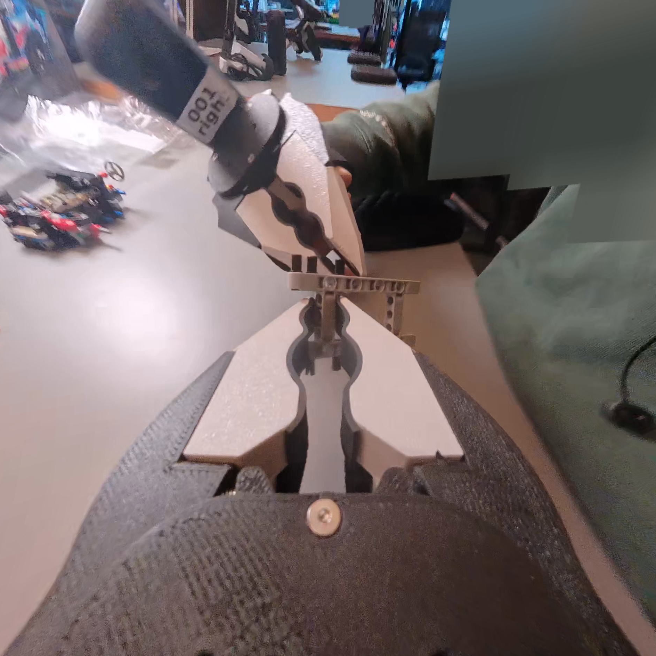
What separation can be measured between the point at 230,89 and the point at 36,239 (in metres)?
0.255

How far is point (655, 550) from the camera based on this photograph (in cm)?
13.9

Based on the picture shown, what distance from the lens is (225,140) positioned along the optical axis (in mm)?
201

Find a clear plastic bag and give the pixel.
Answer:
(82, 132)

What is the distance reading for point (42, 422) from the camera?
0.178 meters

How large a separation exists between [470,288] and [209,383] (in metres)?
0.304

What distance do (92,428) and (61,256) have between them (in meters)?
0.214

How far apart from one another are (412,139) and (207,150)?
1.292ft

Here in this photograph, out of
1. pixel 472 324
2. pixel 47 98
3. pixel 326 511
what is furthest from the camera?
pixel 47 98

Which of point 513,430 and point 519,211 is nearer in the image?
point 513,430

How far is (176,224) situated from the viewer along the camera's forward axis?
1.125 ft

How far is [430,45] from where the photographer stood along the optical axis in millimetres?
3731

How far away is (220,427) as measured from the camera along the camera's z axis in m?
0.070

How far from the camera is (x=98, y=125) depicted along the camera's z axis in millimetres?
417

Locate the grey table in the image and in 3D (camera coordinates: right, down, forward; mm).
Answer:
[100, 335], at (-184, 6, 226)

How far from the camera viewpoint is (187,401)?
7.7 cm

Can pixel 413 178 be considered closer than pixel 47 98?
Yes

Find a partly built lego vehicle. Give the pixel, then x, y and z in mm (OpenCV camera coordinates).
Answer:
(64, 216), at (-277, -118, 292)

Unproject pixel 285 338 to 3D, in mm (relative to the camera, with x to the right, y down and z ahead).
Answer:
(-15, 4, 101)

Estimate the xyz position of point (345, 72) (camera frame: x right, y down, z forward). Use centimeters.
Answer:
(5.6, -79.8, 87.1)
